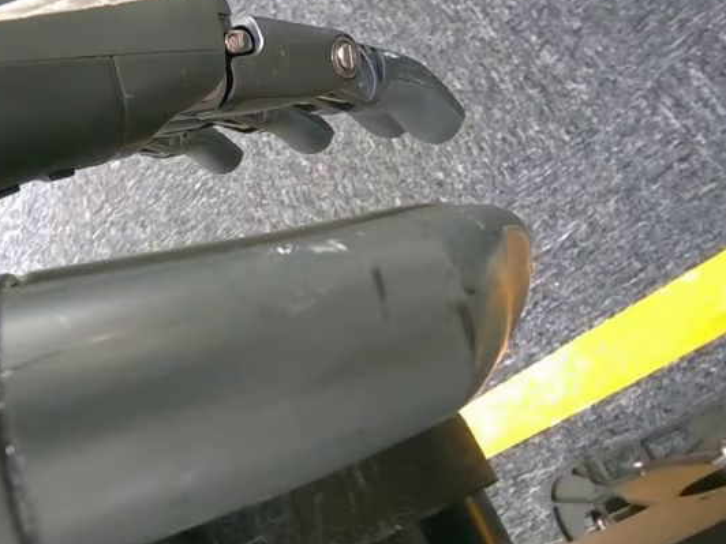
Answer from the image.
Q: Which of the point at x=86, y=207 and the point at x=532, y=49 is at the front, depth-wise?
A: point at x=532, y=49
Q: Is the gap between the camera and the point at x=632, y=40 smaller than 50 in? True or false?
A: true
Q: How far does the point at x=543, y=37 lie from the point of view of this shot (inches)? A rough figure will do. Number only.
A: 24
Q: Does the point at x=700, y=360 lie farther from the camera than the point at x=597, y=111? True or false?
A: false
Q: Calculate the distance from the point at x=543, y=37 to the point at x=632, y=40. (in inches) A rough figure will do. Number only.
A: 3
